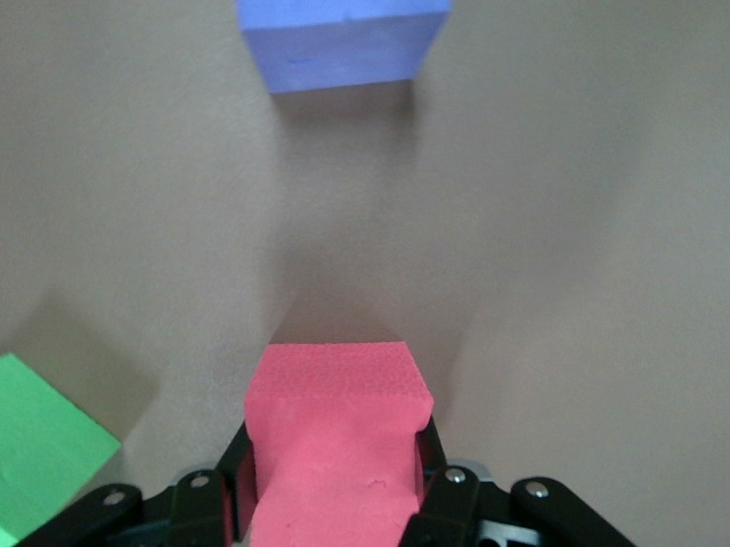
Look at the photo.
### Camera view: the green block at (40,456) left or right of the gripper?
Left.

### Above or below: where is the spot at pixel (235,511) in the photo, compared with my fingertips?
Below.

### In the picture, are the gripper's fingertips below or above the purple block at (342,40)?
Below.

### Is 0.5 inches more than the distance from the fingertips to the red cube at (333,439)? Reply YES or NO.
NO.

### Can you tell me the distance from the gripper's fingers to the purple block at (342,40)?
136 millimetres.

